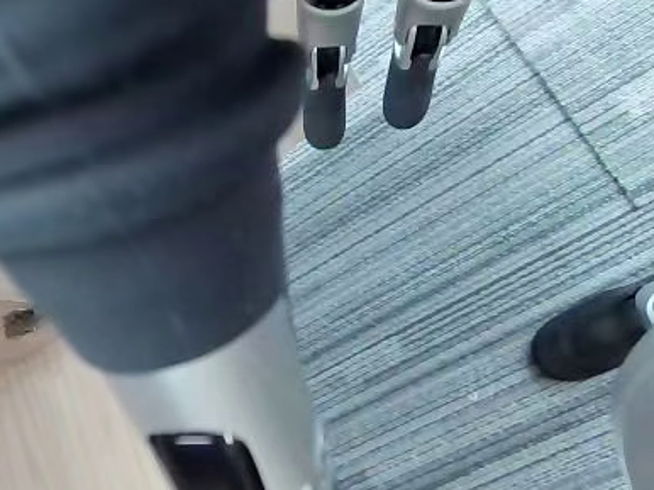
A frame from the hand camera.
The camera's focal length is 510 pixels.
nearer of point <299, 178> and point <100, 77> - point <100, 77>
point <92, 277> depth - 58 millimeters
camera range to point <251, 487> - 76 millimeters
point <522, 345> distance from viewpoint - 554 millimeters
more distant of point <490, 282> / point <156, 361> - point <490, 282>
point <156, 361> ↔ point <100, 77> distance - 36 millimeters
